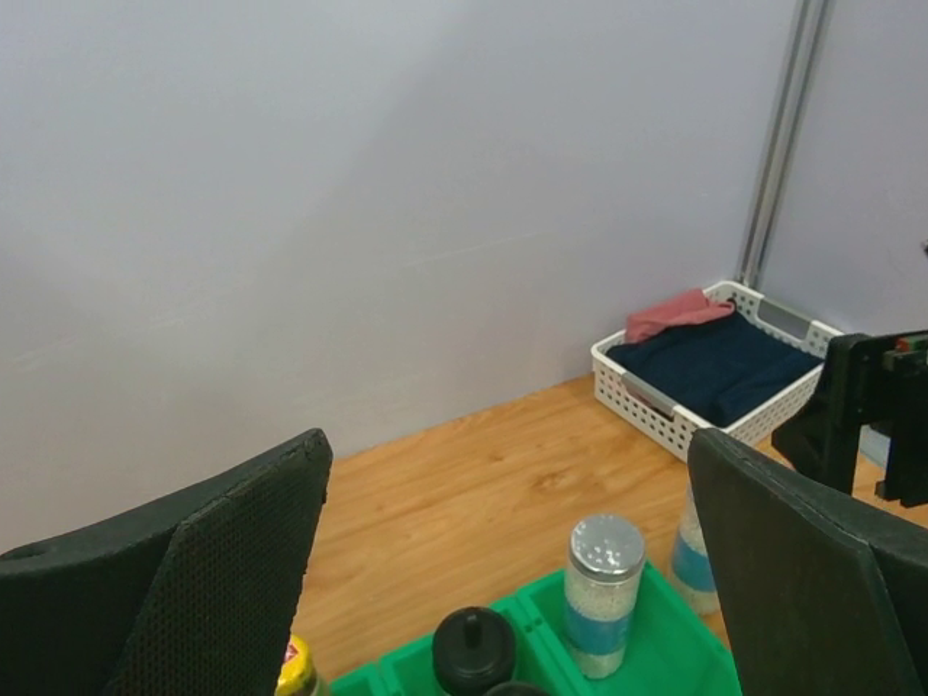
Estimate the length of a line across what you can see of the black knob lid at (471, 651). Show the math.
Actual size ≈ 5.9 cm
Endpoints: (432, 651), (515, 651)
Size in the image = 515 - 432 = 83 px
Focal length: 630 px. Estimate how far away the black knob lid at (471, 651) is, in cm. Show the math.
Distance from the camera = focal length * actual size / size in the image = 630 * 5.9 / 83 = 44.8 cm
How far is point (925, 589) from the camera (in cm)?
6.9
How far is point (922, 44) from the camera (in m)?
0.648
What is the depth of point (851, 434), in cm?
34.7
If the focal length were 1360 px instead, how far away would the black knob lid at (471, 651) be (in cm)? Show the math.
Distance from the camera = focal length * actual size / size in the image = 1360 * 5.9 / 83 = 96.7 cm
